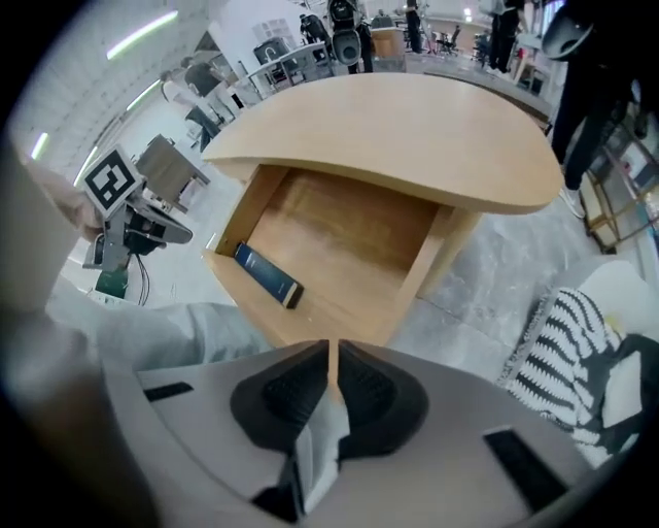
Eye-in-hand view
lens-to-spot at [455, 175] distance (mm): 105
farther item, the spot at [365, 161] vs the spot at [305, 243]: spot at [305, 243]
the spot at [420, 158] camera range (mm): 121
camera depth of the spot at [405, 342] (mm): 442
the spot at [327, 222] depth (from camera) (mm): 256
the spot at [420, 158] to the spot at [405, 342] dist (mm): 499
